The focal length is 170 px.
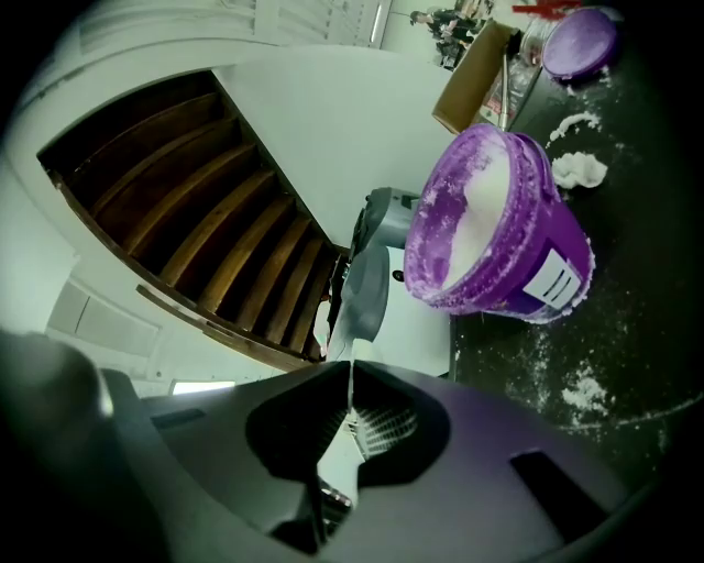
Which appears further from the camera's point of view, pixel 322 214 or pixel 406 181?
pixel 322 214

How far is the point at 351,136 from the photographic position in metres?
0.949

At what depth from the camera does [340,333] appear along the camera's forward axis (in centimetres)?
47.3

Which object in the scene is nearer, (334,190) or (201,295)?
(201,295)

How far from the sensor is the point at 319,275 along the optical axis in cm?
181.1

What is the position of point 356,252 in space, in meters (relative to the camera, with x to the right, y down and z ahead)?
(0.036, -0.175, 1.091)

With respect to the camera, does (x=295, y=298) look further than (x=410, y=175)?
Yes

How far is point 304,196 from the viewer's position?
1422 millimetres

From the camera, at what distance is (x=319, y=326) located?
2.232 feet

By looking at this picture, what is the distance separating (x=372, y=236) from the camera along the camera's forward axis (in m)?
0.968

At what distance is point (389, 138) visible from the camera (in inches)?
35.67

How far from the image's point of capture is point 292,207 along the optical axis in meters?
1.439

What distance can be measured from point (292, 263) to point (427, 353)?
134.5 centimetres

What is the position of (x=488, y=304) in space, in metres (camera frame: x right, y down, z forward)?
(0.088, 0.016, 0.088)

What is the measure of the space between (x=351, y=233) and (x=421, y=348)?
1.476 m

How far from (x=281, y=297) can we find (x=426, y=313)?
1224 mm

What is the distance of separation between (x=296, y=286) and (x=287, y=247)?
1.147 feet

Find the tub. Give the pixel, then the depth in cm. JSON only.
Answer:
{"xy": [495, 236], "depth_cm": 6.5}
